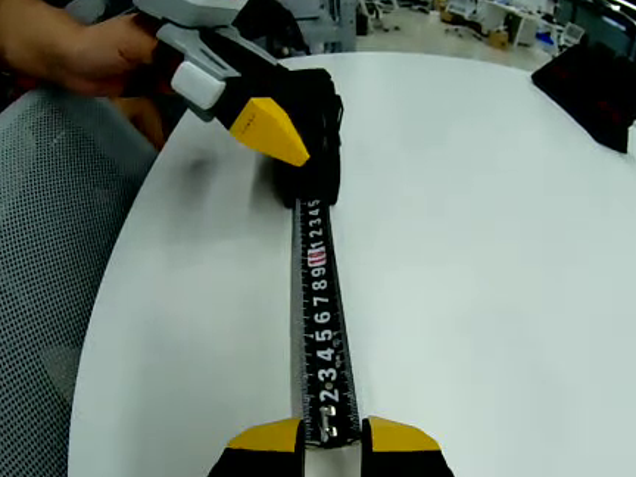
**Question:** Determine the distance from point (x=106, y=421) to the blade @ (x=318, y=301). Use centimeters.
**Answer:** ~15.0 cm.

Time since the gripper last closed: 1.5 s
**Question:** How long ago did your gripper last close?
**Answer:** 1.5 s ago

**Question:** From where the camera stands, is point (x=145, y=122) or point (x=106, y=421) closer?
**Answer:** Point (x=106, y=421).

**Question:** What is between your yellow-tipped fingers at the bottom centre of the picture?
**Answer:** It is the end of a black measuring tape with white numbers.

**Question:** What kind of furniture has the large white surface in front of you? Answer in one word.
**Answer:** Table

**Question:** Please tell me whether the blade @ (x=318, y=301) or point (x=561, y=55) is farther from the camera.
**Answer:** Point (x=561, y=55).

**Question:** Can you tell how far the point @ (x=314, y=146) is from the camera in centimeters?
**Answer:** ~20.1 cm.

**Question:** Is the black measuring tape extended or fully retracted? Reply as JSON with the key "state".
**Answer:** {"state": "extended"}

